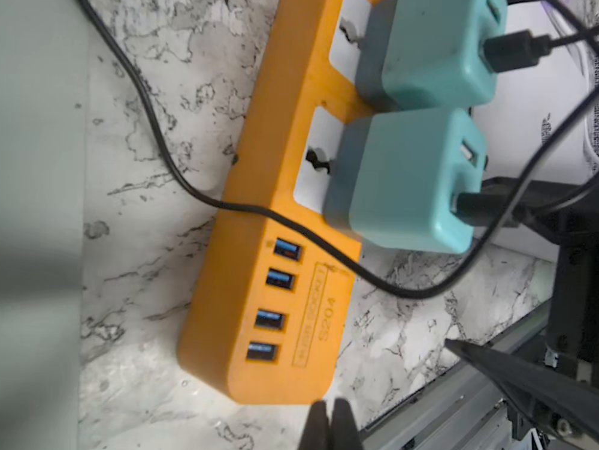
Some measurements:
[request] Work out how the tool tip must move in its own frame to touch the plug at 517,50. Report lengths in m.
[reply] 0.060 to the right, 0.068 up and 0.064 forward
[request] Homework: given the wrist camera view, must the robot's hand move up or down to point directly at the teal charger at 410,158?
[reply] up
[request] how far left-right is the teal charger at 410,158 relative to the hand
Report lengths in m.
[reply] 0.029 to the right
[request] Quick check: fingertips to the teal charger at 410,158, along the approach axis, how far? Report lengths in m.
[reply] 0.054
